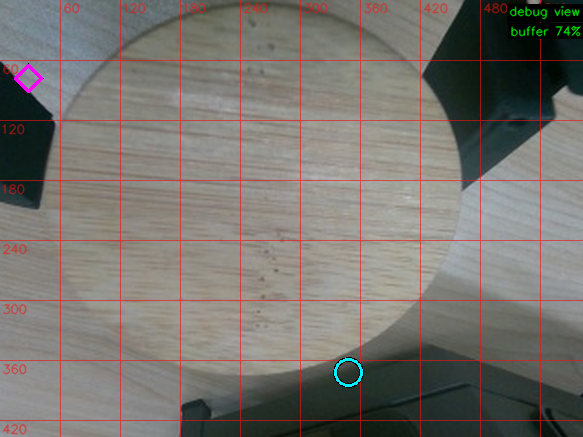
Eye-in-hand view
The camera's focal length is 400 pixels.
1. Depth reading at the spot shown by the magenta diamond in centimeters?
It's 11.9 cm away.
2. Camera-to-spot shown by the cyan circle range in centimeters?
That's 20.2 cm.
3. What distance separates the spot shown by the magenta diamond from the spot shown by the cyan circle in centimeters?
Straight line: 18.5 cm.
